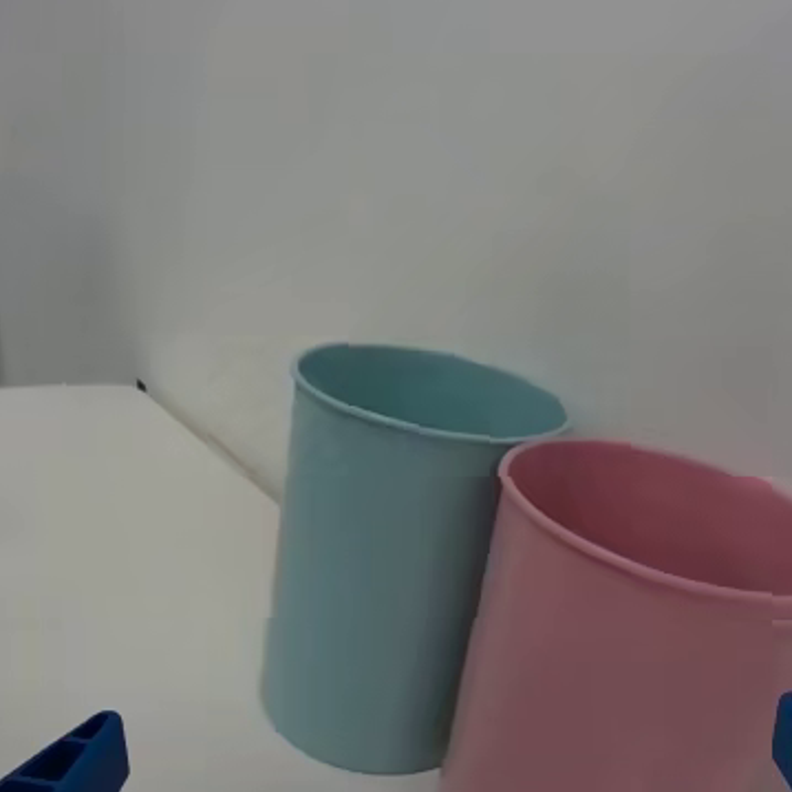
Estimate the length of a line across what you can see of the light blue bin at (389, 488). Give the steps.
True size ≈ 26.4 cm
Edge pixels: (392, 772), (434, 355)
Size in pixels = √((434 - 392)² + (772 - 355)²) = 419 px
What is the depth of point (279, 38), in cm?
75.9
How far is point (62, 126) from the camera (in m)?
1.170
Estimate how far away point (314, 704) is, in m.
0.510
